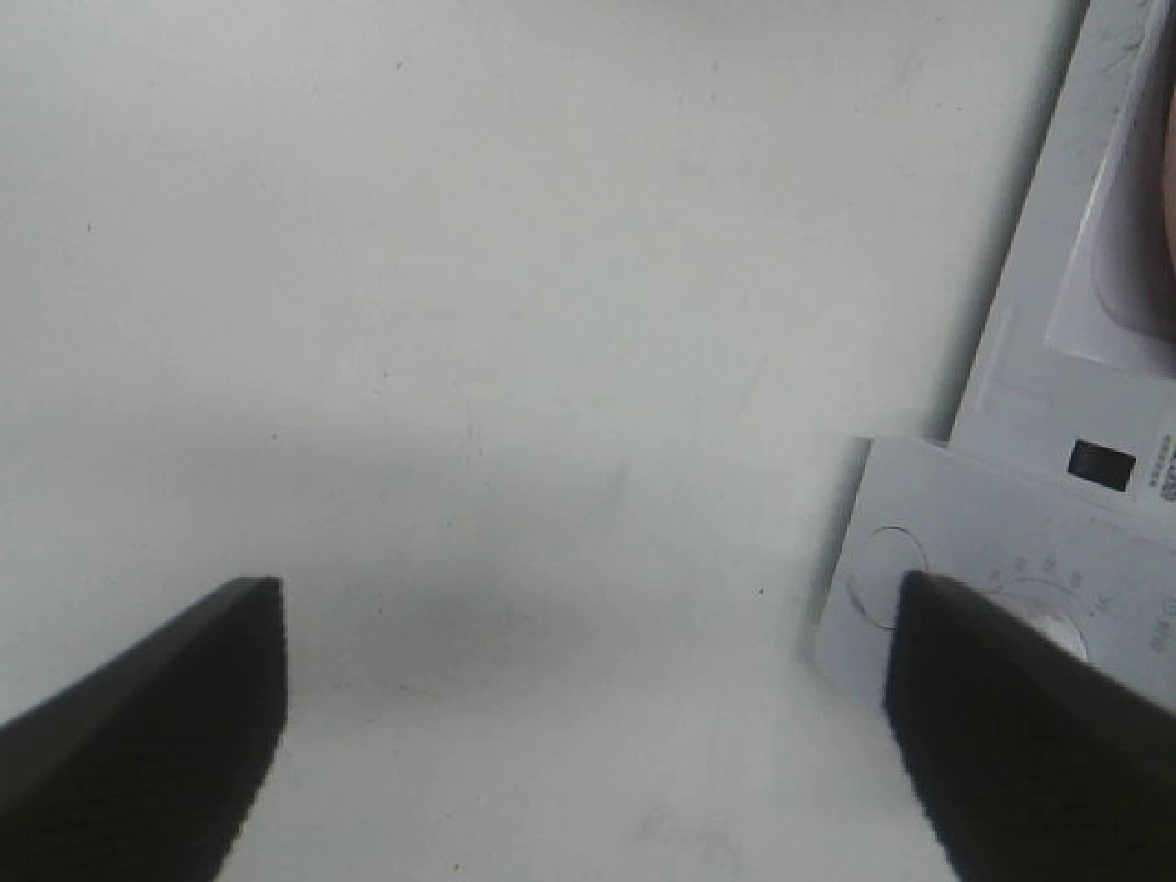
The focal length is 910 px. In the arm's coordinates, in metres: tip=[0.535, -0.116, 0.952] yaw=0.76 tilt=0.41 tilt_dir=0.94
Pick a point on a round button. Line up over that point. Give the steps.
Round button: at (892, 552)
Where the gripper would land: (338, 346)
Offset right in the image ≈ 0.169 m
Offset up in the image ≈ -0.071 m
Image right, in the arm's axes = (cos(yaw), sin(yaw)) = (cos(0.76), sin(0.76)) = (0.725, 0.689)
Image up, in the arm's axes = (-sin(yaw), cos(yaw)) = (-0.689, 0.725)
Move = offset right · image right + offset up · image up = 0.169 · (0.725, 0.689) + (-0.071) · (-0.689, 0.725) = (0.171, 0.065) m
Goal = tip + move = (0.535, -0.116) + (0.171, 0.065) = (0.706, -0.051) m
Distance to move = √(0.171² + 0.065²) = 0.183 m
Lined up before moving (within 0.02 m)? 0.183 ≥ 0.02, so no
